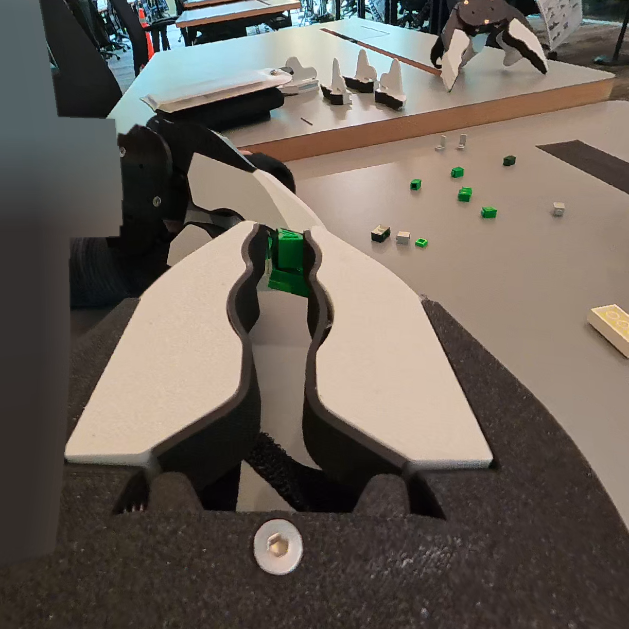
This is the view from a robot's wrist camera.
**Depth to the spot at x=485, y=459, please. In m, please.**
approximately 0.069 m

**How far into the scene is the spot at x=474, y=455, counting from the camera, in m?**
approximately 0.069 m

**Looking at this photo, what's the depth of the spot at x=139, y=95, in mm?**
approximately 803 mm

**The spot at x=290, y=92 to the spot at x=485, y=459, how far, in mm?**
approximately 722 mm

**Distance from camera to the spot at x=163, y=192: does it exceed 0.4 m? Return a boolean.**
false

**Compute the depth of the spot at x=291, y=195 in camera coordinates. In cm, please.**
approximately 19.4 cm

